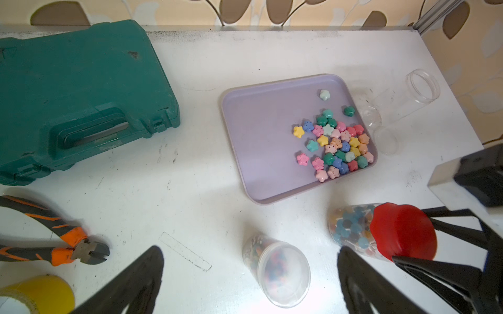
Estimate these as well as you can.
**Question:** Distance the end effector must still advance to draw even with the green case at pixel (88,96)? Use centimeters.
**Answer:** approx. 19.8cm

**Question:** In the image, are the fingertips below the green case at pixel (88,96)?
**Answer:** yes

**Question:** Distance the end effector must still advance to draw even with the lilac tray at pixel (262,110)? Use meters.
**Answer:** approx. 0.304m

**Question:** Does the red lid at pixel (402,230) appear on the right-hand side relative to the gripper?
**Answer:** yes

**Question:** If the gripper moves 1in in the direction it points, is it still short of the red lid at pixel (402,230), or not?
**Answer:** yes

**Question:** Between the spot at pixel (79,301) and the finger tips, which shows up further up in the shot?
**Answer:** the finger tips

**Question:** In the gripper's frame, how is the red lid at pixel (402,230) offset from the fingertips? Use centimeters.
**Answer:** right by 17.4cm, down by 7.4cm, forward by 8.1cm

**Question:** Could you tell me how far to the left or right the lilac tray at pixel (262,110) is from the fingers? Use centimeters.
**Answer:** right by 2.5cm

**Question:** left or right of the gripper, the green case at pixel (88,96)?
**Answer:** left

